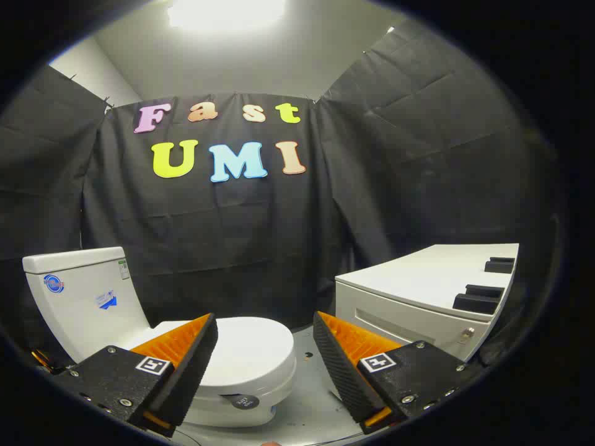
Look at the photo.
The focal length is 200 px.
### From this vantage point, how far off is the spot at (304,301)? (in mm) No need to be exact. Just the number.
1266

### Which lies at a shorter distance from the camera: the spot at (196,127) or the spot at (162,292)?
spot at (162,292)

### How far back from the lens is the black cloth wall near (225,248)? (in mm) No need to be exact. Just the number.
1116

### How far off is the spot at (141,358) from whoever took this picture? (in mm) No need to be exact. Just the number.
51

